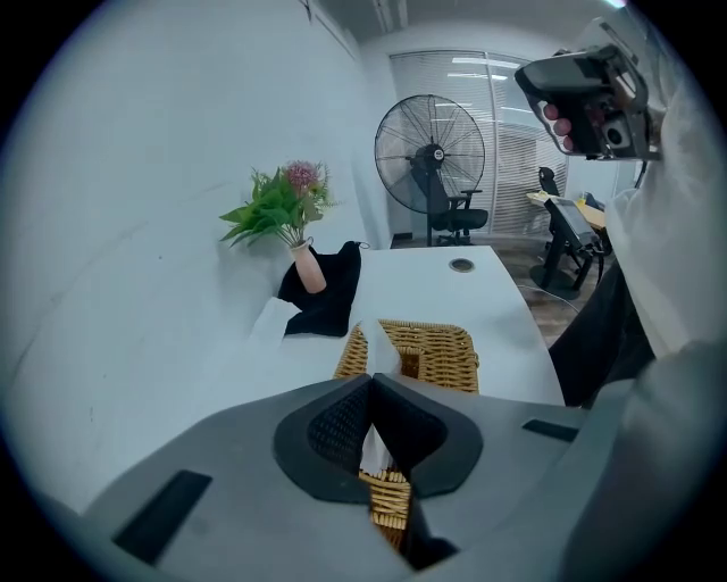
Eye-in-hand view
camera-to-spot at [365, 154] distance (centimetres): 117.1
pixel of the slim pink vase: [308, 268]
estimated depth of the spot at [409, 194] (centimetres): 104.2
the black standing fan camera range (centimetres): 87.7
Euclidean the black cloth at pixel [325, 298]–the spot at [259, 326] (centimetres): 16.5
